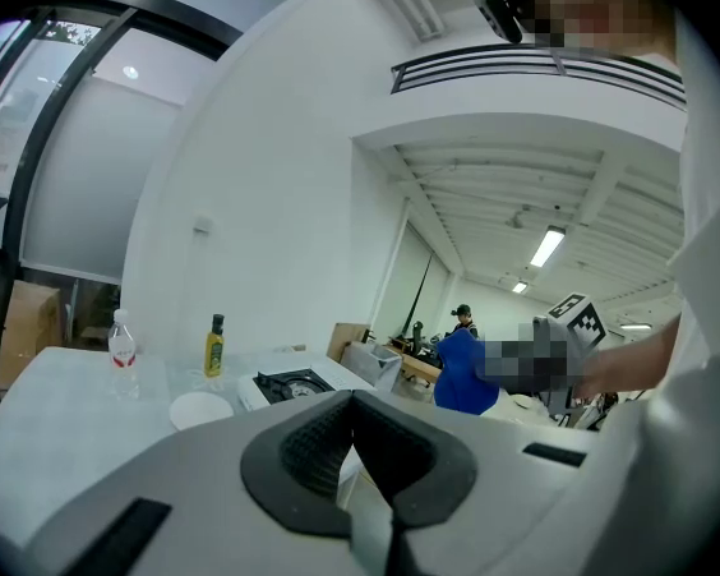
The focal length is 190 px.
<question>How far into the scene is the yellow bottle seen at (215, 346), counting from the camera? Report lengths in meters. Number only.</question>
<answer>0.479</answer>
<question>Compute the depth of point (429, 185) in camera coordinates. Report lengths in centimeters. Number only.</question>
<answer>227.3</answer>
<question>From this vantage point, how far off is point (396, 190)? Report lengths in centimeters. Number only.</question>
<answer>217.4</answer>
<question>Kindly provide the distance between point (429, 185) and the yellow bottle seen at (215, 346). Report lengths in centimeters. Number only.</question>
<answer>269.1</answer>
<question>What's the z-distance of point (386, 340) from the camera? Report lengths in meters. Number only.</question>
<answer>3.265</answer>
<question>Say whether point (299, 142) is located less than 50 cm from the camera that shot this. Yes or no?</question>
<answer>No</answer>
